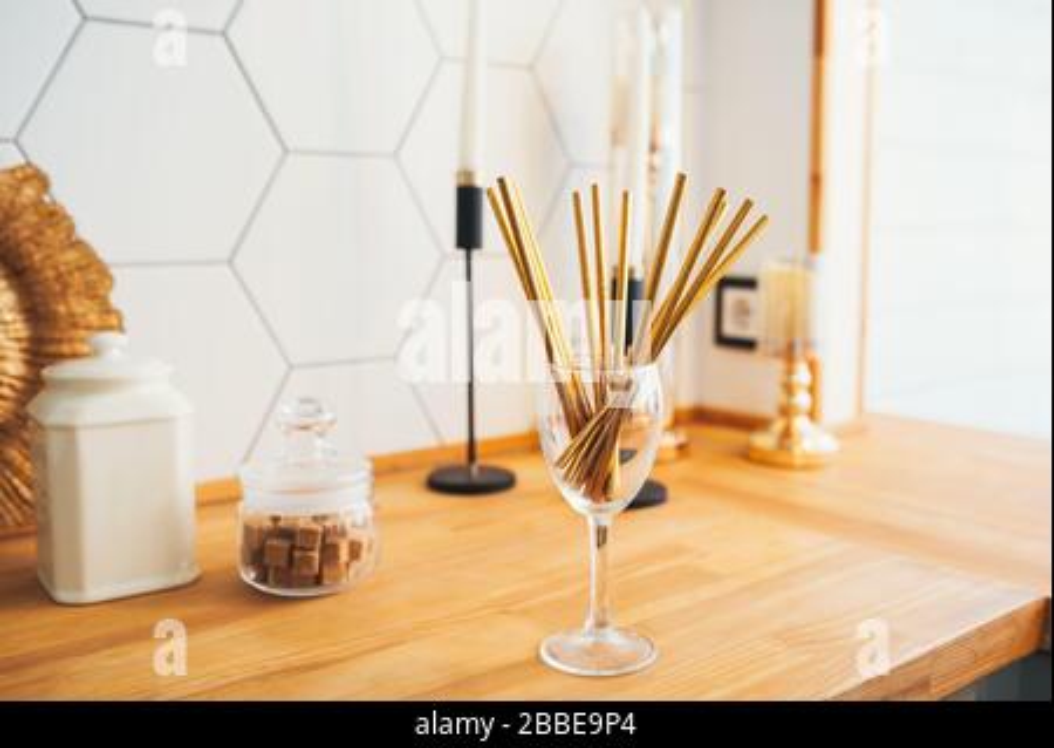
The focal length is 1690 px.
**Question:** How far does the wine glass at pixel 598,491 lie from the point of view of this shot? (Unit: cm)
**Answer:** Maybe 102.5 cm.

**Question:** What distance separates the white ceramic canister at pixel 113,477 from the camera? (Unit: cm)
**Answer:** The white ceramic canister at pixel 113,477 sits about 113.5 cm away.

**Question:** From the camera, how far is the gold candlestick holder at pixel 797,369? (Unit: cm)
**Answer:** Depth: 157.4 cm.

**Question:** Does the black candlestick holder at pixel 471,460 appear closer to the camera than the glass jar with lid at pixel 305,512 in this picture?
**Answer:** No.

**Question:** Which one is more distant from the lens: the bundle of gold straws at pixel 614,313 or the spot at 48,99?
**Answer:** The spot at 48,99 is further.

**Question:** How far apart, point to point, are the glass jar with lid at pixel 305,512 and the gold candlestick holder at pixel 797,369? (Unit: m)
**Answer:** About 0.602 m apart.

